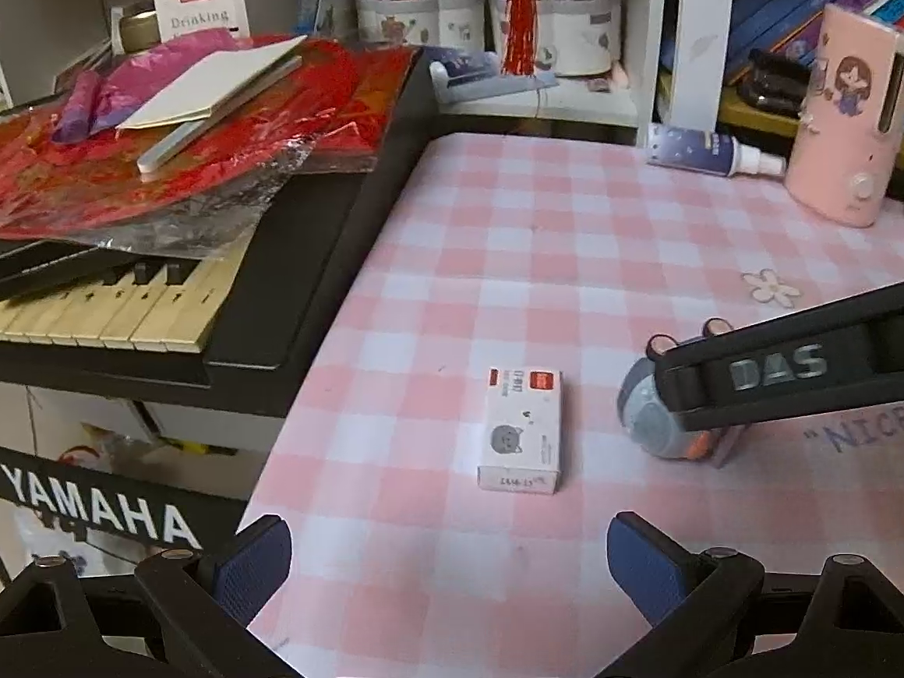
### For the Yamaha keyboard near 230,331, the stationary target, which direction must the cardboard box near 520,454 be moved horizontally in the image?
left

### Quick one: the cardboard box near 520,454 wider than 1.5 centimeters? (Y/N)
Y

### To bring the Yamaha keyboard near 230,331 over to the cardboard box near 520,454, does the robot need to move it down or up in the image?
down

